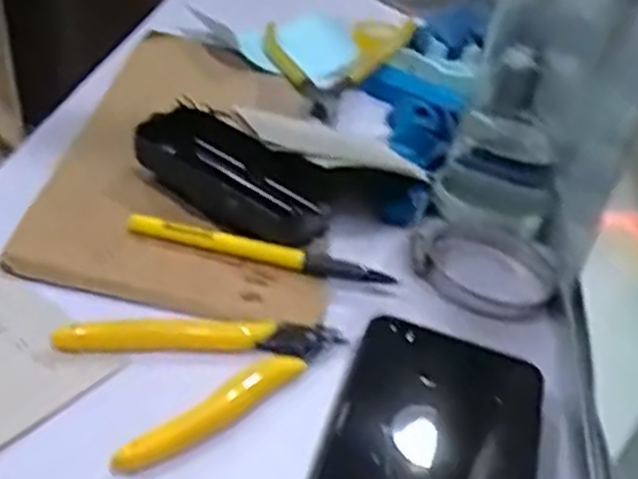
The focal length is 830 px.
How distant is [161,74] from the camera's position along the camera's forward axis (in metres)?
0.53

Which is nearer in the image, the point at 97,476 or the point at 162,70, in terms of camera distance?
the point at 97,476

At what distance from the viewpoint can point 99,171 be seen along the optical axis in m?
0.43

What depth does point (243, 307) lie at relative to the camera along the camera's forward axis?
1.219 feet

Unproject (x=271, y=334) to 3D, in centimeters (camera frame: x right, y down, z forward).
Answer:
(-2.1, 4.1, 35.7)

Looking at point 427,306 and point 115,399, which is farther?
point 427,306

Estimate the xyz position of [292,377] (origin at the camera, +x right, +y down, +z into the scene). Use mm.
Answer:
(-11, 57, 342)

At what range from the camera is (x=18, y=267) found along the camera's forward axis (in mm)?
362

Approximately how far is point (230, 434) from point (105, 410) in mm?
49

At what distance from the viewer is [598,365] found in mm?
386

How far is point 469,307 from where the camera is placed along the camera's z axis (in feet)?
1.36

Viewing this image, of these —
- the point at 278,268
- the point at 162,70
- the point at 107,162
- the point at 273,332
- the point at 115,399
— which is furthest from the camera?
the point at 162,70

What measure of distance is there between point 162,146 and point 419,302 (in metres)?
0.16

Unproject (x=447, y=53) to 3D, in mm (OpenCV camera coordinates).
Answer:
(92, -133, 602)

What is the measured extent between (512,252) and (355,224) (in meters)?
0.08

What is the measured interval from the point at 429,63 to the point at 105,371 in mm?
366

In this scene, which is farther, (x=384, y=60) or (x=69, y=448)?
(x=384, y=60)

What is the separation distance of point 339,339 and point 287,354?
0.097 ft

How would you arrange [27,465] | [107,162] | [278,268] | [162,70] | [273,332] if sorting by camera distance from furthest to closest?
1. [162,70]
2. [107,162]
3. [278,268]
4. [273,332]
5. [27,465]

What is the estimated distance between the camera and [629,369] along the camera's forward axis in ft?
1.25

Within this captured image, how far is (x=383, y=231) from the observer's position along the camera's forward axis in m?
0.45

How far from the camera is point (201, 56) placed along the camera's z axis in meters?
0.57

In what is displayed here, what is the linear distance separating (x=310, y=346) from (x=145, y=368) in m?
0.07
